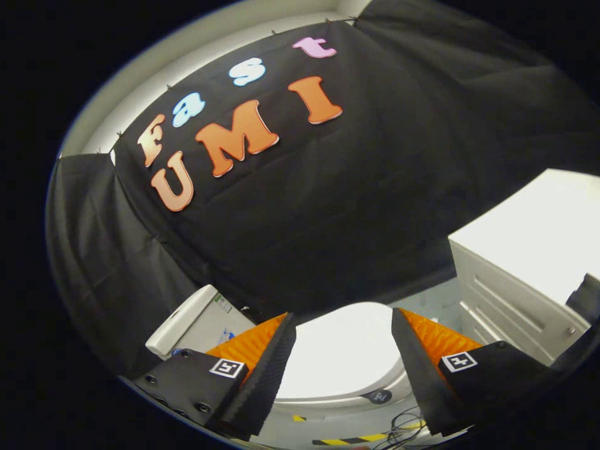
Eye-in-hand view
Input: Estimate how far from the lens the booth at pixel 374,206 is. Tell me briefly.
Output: That's 92.0 centimetres.
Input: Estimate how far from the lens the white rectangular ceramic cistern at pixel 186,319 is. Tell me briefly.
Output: That's 44.2 centimetres.
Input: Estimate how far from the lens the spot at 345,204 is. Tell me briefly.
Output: That's 93.4 centimetres.
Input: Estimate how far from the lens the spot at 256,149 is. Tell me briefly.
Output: That's 90.3 centimetres.
